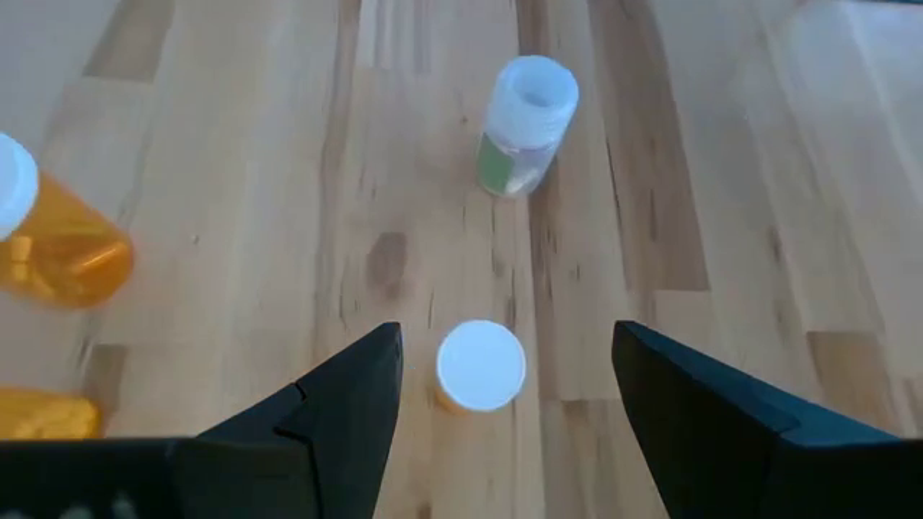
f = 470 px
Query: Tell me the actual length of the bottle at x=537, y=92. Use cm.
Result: I'd put the bottle at x=537, y=92 at 6.4 cm.
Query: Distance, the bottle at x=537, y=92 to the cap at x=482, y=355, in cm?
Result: Looks like 10.0 cm.
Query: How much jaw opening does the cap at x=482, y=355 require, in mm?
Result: About 26 mm across.
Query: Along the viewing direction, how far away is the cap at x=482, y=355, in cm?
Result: The cap at x=482, y=355 sits about 13.9 cm away.
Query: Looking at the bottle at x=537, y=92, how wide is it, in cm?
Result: It measures about 3.1 cm.
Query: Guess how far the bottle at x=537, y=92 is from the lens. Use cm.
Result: Maybe 17.5 cm.
